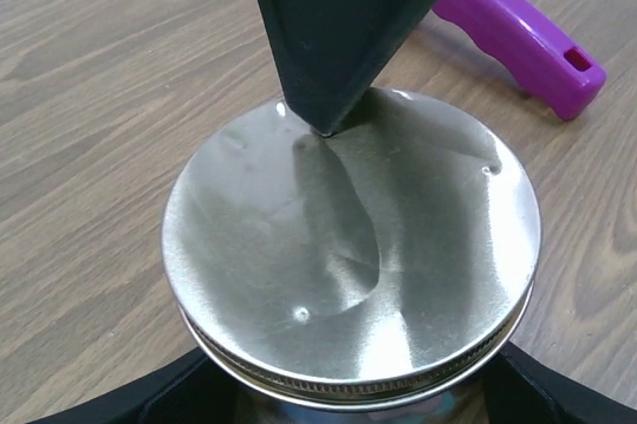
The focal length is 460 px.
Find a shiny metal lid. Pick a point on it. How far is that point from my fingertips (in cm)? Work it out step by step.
Where the fingertips would meet: pixel (361, 340), depth ~ 14.9 cm
Shiny metal lid: pixel (350, 269), depth ~ 9.3 cm
Forward = object depth - fingertip depth = 9.3 - 14.9 = -5.6 cm
Right of the fingertips ~ 0.0 cm
Down from the fingertips ~ -2.1 cm
Straight-line distance = sqrt(forward**2 + right**2 + down**2) = sqrt((-5.6)**2 + 0.0**2 + (-2.1)**2) = 6.0 cm
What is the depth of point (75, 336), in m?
0.16
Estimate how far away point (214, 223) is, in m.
0.10
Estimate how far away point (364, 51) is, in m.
0.09
